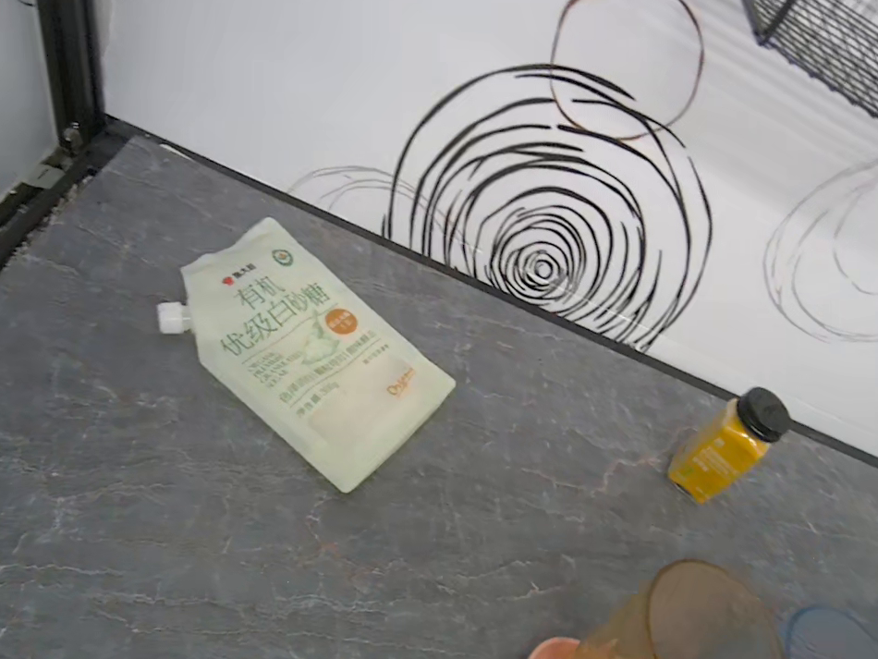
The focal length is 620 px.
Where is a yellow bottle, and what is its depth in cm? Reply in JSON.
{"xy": [723, 445], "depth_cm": 51.0}
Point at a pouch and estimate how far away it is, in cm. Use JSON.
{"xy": [313, 355], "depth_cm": 46.7}
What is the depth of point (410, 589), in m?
0.41
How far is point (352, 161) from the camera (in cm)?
57.6
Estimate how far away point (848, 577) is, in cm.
58.6
